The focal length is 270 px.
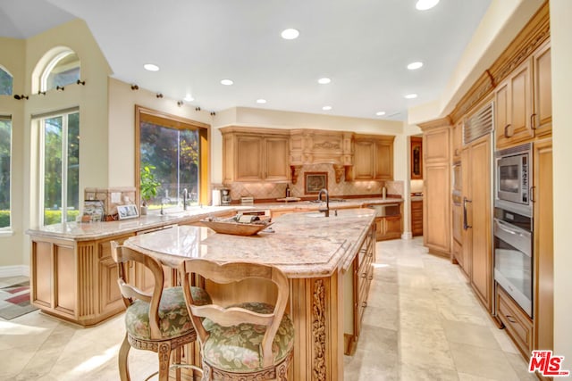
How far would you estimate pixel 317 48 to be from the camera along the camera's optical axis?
109 inches

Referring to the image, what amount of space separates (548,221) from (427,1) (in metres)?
1.75

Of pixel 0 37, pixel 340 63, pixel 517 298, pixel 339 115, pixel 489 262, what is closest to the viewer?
pixel 517 298

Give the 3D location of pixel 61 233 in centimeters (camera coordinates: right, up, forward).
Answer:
(-208, -40, 251)

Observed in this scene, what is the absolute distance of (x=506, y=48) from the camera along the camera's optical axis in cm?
222

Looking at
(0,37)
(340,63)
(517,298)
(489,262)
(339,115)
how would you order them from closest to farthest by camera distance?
(517,298)
(489,262)
(340,63)
(0,37)
(339,115)

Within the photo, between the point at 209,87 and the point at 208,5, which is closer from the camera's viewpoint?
the point at 208,5

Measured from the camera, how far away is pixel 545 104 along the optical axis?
1.70 meters

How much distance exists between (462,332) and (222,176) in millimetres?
4180

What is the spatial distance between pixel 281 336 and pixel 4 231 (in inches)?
192

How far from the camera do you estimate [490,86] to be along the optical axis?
8.85ft

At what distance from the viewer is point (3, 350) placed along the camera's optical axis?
7.13ft

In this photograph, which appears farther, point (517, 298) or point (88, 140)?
point (88, 140)

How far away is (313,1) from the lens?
6.68 feet

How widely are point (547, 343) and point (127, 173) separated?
13.9ft

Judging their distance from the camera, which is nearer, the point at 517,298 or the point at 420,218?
the point at 517,298

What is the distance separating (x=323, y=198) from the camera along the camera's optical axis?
6367 millimetres

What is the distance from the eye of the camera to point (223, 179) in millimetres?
5129

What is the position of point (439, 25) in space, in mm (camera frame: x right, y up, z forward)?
(1348, 1454, 2379)

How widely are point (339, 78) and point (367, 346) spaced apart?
3.06m

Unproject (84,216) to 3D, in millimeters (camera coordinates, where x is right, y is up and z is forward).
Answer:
(-2329, -299, 3125)

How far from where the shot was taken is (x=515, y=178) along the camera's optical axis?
2.06 meters

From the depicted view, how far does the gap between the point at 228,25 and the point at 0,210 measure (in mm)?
4292
